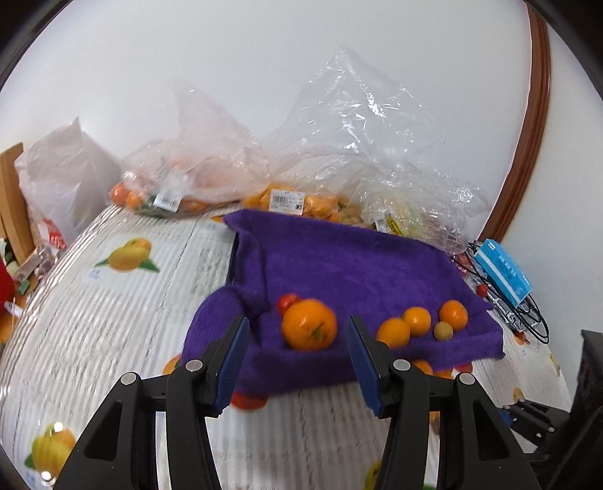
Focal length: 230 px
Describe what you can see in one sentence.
A table with a fruit-patterned cloth holds a purple towel with several round fruits on it, with clear plastic bags of produce behind and black gripper fingers in the foreground.
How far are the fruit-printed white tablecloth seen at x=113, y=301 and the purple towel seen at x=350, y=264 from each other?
around 28.6 centimeters
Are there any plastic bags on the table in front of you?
Yes, there are plastic bags along the back of the table.
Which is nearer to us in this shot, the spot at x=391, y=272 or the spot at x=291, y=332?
the spot at x=291, y=332
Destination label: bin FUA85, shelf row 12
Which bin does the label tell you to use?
Bin FUA85
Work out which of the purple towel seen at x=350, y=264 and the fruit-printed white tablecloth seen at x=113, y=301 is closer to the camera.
the fruit-printed white tablecloth
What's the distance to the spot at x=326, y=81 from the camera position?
around 21.0 centimeters
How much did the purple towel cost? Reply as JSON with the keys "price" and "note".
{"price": null, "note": "The towel's price can't be told from the photo."}
